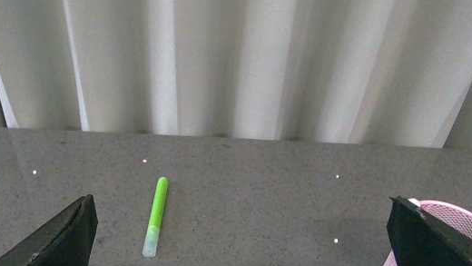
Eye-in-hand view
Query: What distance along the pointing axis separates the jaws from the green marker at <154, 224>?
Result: 10.3 in
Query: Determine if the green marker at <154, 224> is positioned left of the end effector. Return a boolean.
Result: true
